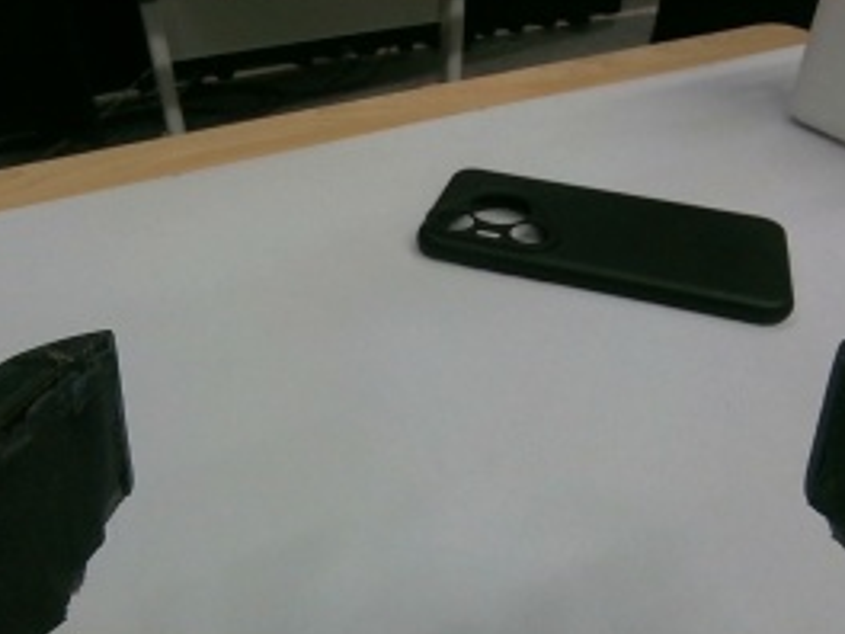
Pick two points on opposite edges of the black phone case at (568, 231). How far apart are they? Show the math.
Actual size ≈ 16.1 cm
Edge pixels: (435, 205), (790, 276)
Apparent size = √((790 - 435)² + (276 - 205)²) = 362 px
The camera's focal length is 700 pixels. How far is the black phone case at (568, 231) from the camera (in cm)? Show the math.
Distance from the camera = focal length × actual size / apparent size = 700 × 16.1 / 362 = 31.1 cm
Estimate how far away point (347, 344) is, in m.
0.28
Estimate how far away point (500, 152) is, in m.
0.41
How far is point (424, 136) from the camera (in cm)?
42.1
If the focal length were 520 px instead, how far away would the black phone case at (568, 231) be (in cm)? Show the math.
Distance from the camera = focal length × actual size / apparent size = 520 × 16.1 / 362 = 23.1 cm
